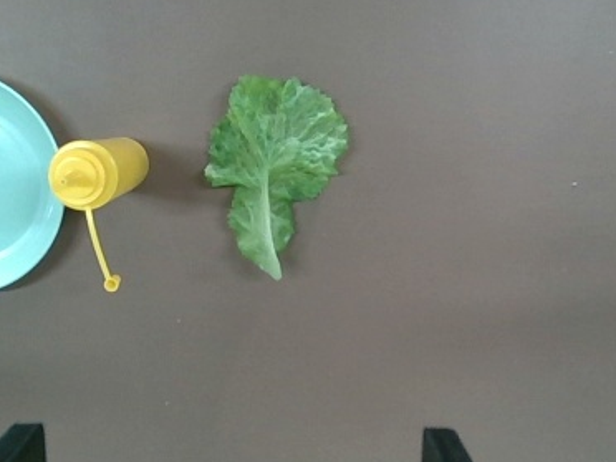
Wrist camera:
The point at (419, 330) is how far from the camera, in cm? Around 60.6 centimeters
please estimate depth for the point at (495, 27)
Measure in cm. Around 55.6 centimeters
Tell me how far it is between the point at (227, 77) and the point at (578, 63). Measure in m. Around 0.308 meters
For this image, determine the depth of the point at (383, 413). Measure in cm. Around 61.9 centimeters
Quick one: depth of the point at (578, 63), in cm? Around 56.4 centimeters
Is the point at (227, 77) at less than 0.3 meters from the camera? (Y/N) N
